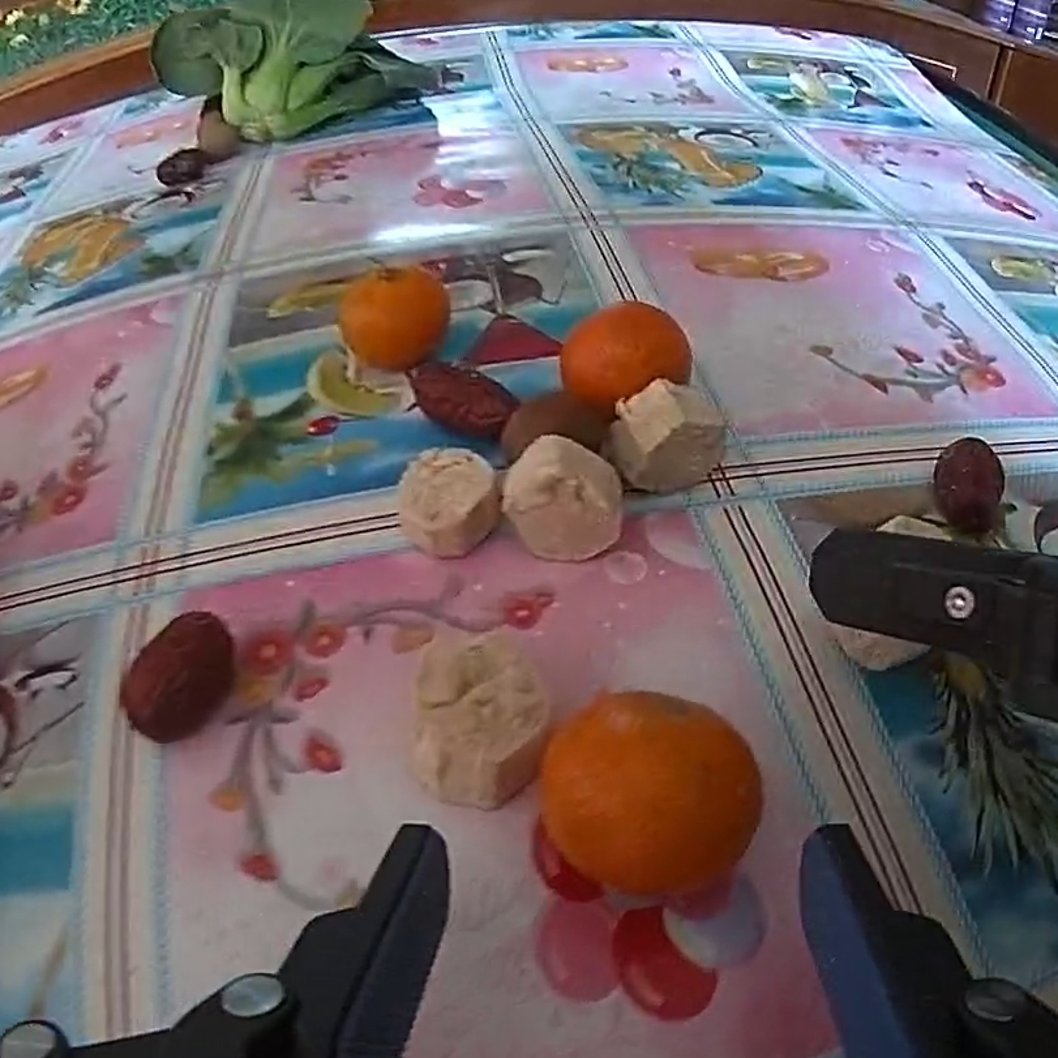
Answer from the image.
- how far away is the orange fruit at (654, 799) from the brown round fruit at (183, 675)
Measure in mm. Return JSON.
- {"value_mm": 91}
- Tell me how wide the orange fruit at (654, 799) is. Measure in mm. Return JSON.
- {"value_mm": 34}
